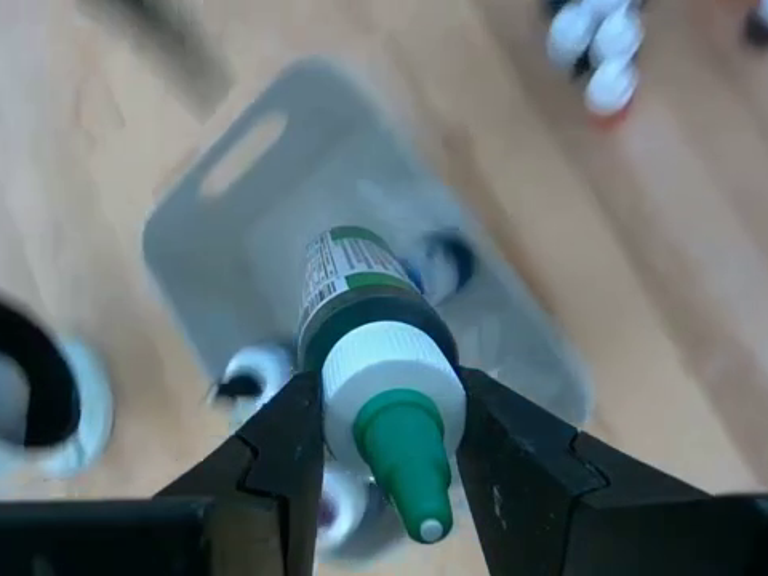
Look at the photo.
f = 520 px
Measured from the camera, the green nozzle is 8.1 cm away.
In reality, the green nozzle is 1.1 cm wide.
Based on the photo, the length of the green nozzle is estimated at 2.4 cm.
